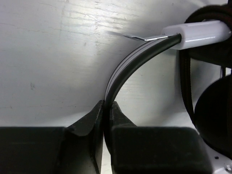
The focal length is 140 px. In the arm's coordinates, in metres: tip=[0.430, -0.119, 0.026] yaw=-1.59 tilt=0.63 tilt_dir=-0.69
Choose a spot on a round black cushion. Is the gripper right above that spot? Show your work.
Round black cushion: at (214, 109)
Where the gripper would land: (105, 101)
Gap right in the picture ~ 0.116 m
Gap up in the picture ~ -0.013 m
Picture right, in the arm's axes = (cos(yaw), sin(yaw)) = (cos(-1.59), sin(-1.59)) = (-0.019, -1.000)
Picture up, in the arm's axes = (-sin(yaw), cos(yaw)) = (1.000, -0.019)
Move = gap right * picture right + gap up * picture up = 0.116 * (-0.019, -1.000) + (-0.013) * (1.000, -0.019) = (-0.015, -0.116) m
Goal = tip + move = (0.430, -0.119) + (-0.015, -0.116) = (0.415, -0.235) m
Distance to move = sqrt((-0.015)**2 + (-0.116)**2) = 0.117 m
Lined up (within 0.02 m)? 0.117 >= 0.02, so no
